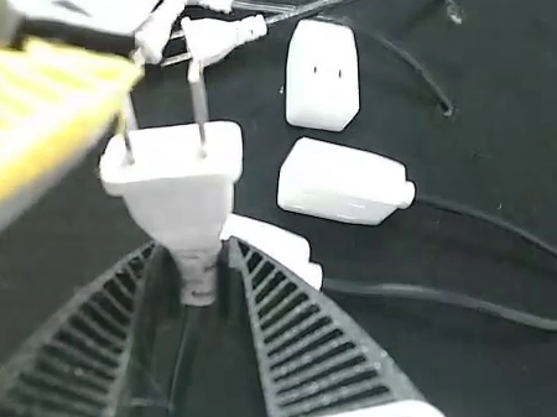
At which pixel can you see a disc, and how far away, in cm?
disc not visible
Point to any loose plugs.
[208, 30]
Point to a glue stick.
can't see any glue stick
